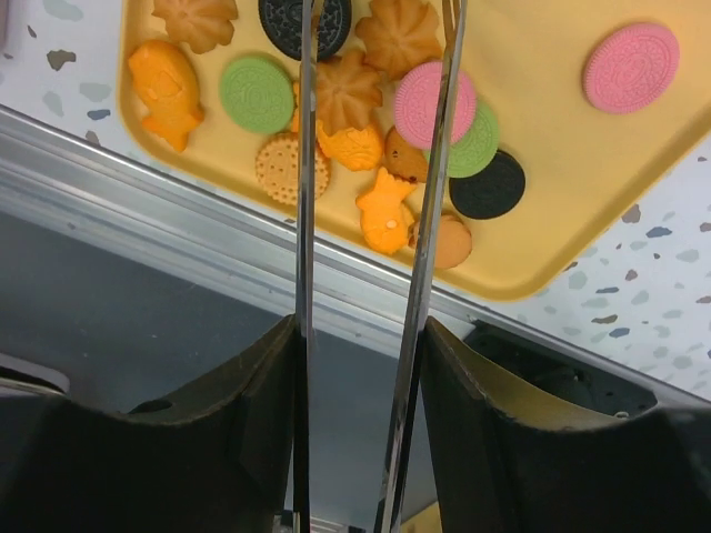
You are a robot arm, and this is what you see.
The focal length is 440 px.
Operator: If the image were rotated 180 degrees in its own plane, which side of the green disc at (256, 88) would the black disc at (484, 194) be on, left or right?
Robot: left
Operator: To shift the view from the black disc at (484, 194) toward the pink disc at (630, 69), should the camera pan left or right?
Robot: right
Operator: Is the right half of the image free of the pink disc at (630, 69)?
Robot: no
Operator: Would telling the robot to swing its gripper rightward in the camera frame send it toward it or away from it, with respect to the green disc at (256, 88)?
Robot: away from it
